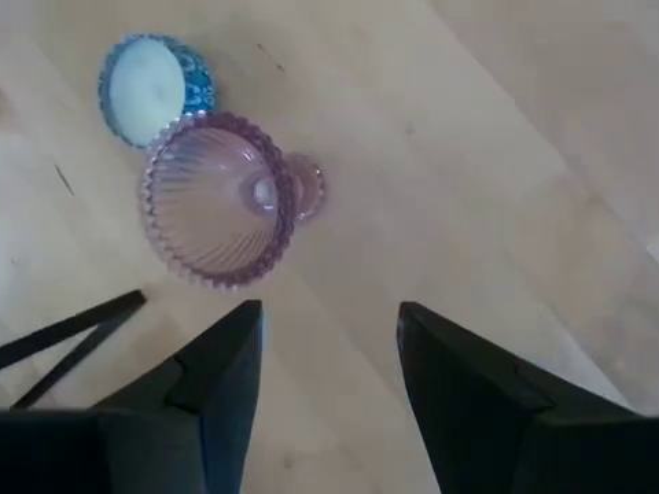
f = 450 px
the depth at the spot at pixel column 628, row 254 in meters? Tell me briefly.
0.213 metres or so.
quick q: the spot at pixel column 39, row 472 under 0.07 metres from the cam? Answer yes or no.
yes
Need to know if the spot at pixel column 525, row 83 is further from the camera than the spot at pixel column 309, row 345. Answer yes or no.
no
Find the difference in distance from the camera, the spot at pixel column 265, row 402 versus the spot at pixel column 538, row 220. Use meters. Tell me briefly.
Looks like 0.062 metres.
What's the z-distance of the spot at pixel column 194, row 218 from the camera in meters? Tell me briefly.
0.178 metres, roughly.
